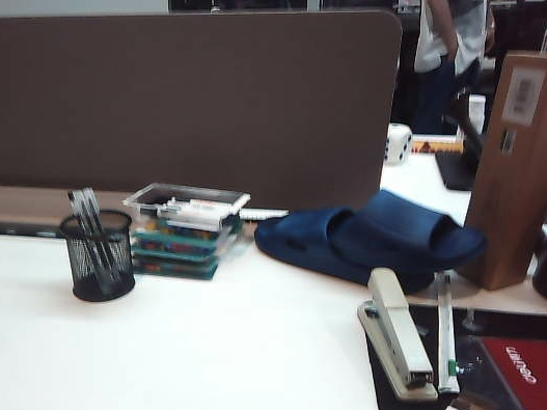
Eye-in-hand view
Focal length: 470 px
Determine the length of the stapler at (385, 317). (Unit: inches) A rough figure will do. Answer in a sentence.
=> Tip to tip, the stapler at (385, 317) measures about 6 in.
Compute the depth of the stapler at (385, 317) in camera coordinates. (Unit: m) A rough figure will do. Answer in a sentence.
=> The estimated depth of the stapler at (385, 317) from the camera is 0.50 m.
